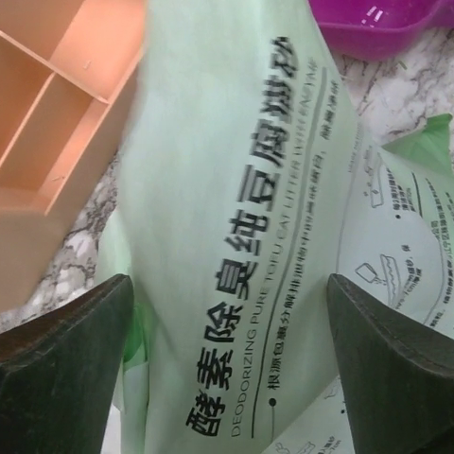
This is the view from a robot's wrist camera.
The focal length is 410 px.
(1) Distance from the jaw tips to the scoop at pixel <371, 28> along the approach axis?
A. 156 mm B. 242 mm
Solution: A. 156 mm
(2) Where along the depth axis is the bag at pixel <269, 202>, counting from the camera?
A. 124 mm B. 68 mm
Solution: A. 124 mm
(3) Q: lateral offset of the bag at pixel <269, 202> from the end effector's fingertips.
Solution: right by 13 mm
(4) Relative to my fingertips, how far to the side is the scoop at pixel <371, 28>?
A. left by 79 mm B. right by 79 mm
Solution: B. right by 79 mm
